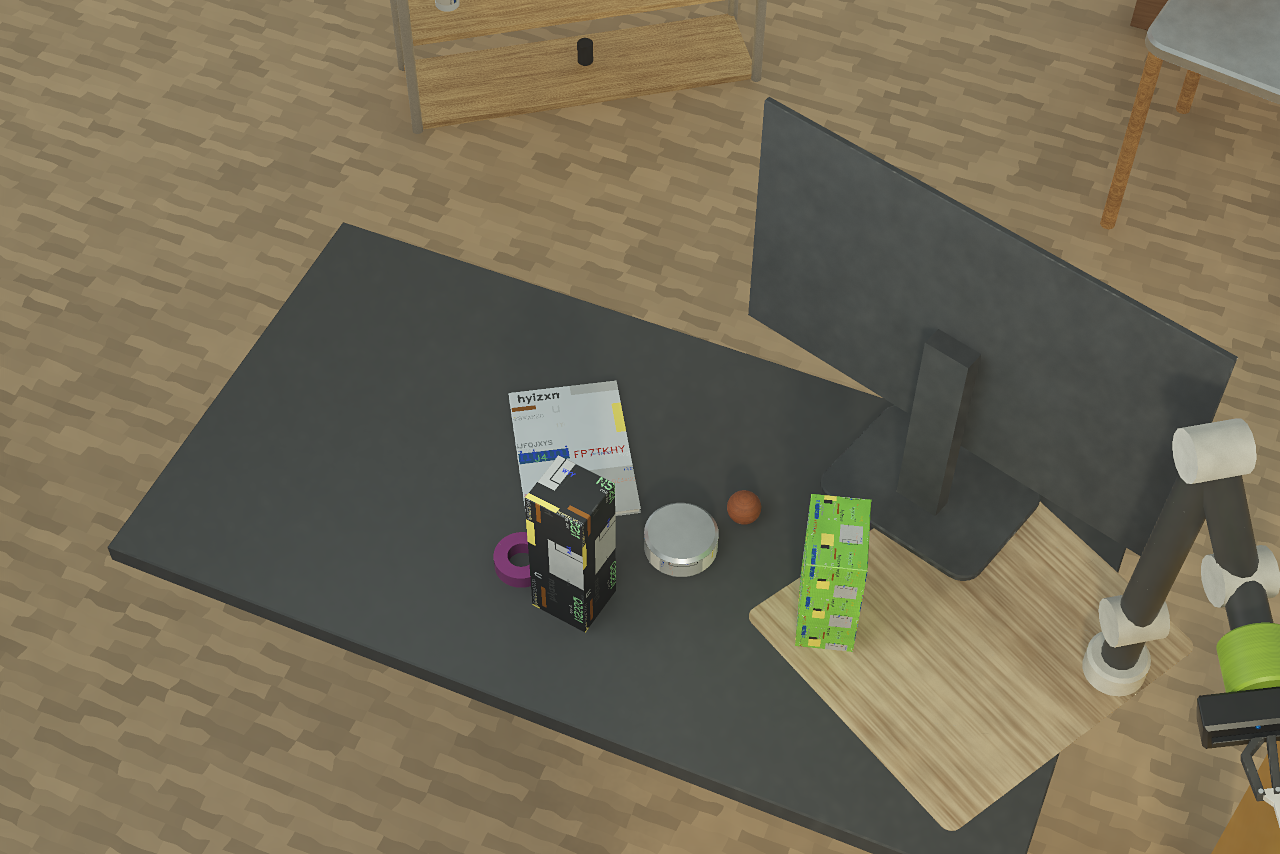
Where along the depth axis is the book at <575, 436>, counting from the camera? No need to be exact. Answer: 2.3 m
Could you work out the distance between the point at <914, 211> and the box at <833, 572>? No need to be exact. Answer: 0.4 m
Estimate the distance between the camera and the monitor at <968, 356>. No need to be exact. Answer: 2.0 m
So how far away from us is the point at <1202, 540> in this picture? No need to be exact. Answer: 3.2 m
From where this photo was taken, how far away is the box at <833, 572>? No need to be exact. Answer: 2.0 m
